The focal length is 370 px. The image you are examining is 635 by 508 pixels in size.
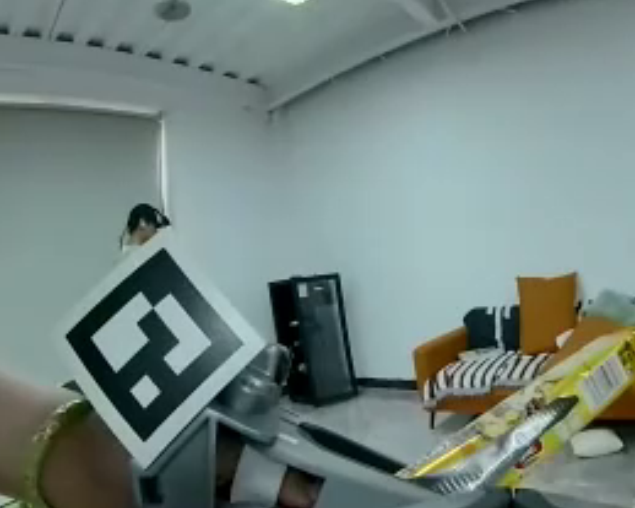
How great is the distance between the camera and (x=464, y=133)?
239.8cm

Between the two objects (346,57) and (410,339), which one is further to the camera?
(346,57)

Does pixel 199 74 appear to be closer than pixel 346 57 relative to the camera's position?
No

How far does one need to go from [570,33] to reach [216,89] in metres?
2.891

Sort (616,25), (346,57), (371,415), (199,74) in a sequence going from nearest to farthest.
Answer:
1. (616,25)
2. (371,415)
3. (346,57)
4. (199,74)

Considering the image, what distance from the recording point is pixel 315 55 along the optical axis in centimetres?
327.2

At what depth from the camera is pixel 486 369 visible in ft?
5.785

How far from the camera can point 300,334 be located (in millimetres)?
3032

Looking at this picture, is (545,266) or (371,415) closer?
(545,266)

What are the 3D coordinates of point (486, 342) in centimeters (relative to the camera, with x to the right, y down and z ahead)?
(105.4, 57.2, 218.3)

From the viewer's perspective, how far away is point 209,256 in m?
3.367

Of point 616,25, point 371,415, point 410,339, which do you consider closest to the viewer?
point 616,25

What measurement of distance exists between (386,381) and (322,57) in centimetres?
281.4

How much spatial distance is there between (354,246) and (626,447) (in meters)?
2.479

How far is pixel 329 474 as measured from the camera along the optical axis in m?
0.139

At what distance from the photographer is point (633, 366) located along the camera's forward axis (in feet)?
0.502

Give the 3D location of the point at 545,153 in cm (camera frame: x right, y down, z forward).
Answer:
(132.5, -68.4, 197.3)

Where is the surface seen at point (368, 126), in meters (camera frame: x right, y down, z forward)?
(0.358, -1.024, 3.027)

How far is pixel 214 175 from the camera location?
11.430 ft

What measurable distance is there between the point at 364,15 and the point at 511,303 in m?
2.381

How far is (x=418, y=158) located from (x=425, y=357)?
4.826 ft

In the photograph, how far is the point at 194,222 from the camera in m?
3.346

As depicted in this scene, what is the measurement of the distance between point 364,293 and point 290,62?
6.962 feet
